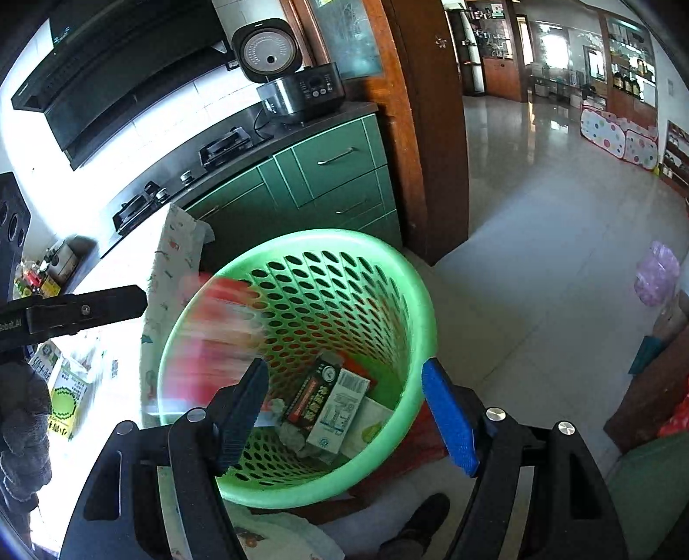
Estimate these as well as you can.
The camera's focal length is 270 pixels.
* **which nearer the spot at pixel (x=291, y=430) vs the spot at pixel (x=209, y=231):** The spot at pixel (x=291, y=430).
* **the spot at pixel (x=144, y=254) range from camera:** 41.3 centimeters.
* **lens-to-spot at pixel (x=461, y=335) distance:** 94.5 centimeters.
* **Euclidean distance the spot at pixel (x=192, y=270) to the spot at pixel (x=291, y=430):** 38.5 centimeters.
